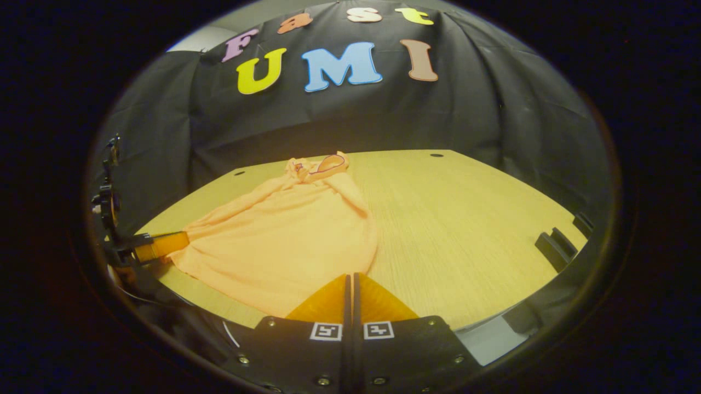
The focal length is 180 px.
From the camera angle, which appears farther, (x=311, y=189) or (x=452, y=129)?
(x=452, y=129)

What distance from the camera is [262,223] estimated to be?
25.7cm

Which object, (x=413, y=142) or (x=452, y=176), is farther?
(x=413, y=142)

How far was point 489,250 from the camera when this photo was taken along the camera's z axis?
0.16 meters

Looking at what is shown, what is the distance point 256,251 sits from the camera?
0.652 ft

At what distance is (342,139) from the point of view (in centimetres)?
73.6

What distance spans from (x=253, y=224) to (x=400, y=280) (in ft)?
0.78

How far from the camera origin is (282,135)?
0.73 metres

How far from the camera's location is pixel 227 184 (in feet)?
1.76

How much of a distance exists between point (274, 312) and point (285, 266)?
0.214 feet

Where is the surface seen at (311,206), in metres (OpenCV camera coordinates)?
(-0.069, 0.009, 0.300)

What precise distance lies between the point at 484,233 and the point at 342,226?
208mm

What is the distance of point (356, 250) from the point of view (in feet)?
0.66

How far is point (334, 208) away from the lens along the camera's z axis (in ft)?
0.95

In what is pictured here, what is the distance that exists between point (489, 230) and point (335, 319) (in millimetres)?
242

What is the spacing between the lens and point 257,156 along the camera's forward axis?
78.9 cm

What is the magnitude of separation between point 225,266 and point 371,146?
0.74 metres

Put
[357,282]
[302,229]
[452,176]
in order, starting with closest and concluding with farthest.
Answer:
1. [357,282]
2. [302,229]
3. [452,176]

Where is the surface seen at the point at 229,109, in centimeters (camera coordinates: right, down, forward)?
(-66.1, -56.6, 65.1)

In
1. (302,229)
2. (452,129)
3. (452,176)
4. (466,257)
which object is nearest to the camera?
(466,257)

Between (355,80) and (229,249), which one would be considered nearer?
(229,249)

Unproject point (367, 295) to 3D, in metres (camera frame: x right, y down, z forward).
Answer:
(0.011, 0.074, 0.105)

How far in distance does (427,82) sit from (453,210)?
72.4cm
